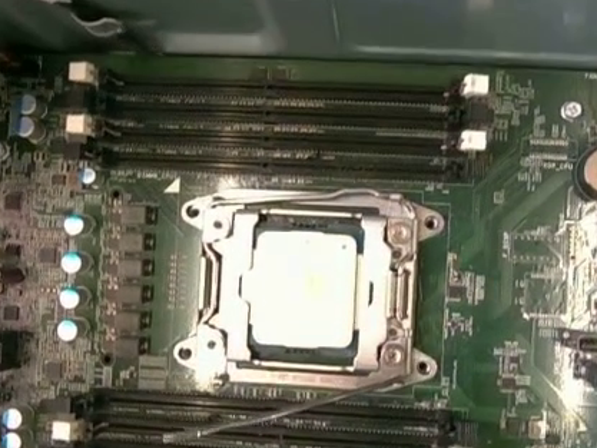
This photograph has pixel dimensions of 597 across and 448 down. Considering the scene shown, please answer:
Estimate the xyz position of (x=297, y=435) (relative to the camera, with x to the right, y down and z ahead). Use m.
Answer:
(-0.001, 0.082, 0.215)

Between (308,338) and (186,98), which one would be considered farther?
(186,98)

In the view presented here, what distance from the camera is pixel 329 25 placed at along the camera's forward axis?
0.663ft

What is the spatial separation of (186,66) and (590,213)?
169 millimetres

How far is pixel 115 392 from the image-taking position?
22.6cm

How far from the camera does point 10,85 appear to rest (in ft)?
0.808

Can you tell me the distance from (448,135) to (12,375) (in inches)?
7.78

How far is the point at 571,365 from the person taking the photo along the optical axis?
20.6cm

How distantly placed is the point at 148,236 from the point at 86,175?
0.033m

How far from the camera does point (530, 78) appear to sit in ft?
0.713

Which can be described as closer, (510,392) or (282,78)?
(510,392)

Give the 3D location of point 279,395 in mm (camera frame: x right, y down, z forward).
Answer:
(-7, 67, 219)

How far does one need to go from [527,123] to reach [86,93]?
168 mm

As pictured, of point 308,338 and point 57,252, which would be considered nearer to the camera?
point 308,338

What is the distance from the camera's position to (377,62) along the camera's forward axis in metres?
0.225

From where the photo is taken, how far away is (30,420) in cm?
23.0

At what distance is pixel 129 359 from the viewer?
0.229m

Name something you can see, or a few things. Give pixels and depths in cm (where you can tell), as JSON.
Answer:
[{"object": "silver cpu cover", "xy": [224, 295], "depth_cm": 22.1}, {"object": "thin wire locking lever", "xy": [287, 412]}]
